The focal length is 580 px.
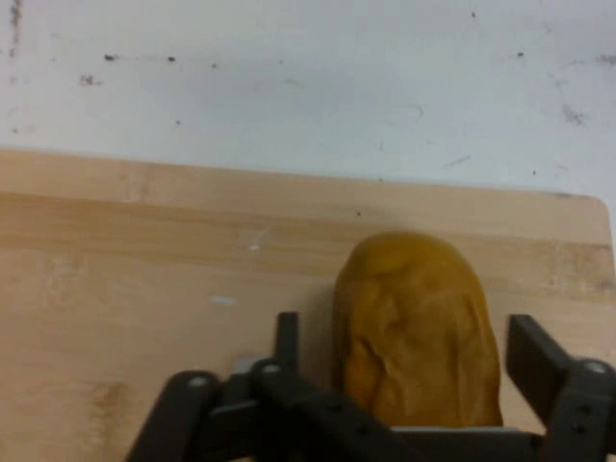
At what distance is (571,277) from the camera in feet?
0.761

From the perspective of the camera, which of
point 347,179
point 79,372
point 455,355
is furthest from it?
point 347,179

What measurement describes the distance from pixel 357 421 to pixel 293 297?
124 millimetres

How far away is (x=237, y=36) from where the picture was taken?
27.6cm

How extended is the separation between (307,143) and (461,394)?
13.3 centimetres

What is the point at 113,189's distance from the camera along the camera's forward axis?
24.4 cm

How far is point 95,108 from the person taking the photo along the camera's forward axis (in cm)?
26.2

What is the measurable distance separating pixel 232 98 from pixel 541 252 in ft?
0.486

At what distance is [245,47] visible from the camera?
0.274 m

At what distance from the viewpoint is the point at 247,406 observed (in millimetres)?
125

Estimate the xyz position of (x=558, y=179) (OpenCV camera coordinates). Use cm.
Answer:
(10.6, -2.2, 25.0)

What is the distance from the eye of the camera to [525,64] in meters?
0.270

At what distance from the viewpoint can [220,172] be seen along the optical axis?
0.248 meters

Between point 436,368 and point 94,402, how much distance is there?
0.127 meters

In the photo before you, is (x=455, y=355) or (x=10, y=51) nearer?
(x=455, y=355)

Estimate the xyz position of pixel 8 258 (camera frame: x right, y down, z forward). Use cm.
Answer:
(-11.9, 1.1, 23.3)

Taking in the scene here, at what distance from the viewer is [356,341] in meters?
0.170

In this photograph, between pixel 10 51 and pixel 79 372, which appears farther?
pixel 10 51

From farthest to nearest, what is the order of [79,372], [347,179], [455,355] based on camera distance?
[347,179]
[79,372]
[455,355]

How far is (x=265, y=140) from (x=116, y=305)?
0.306 ft

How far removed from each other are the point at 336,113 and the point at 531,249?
102 millimetres

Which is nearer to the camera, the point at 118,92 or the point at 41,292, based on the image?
the point at 41,292

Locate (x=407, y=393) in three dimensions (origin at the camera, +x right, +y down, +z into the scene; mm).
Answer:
(27, 45, 160)
